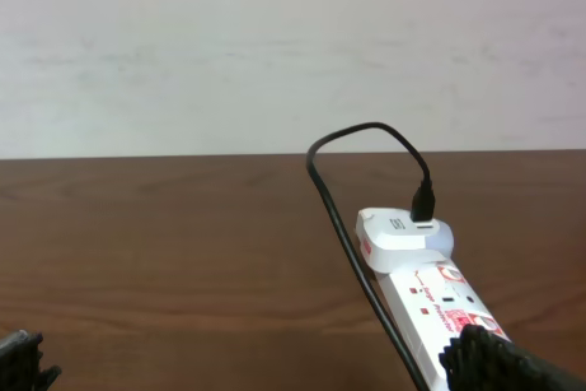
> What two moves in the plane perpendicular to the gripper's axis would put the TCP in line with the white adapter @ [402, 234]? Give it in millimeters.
134 mm right, then 80 mm down
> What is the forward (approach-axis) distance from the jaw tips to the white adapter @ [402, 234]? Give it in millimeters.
230 mm
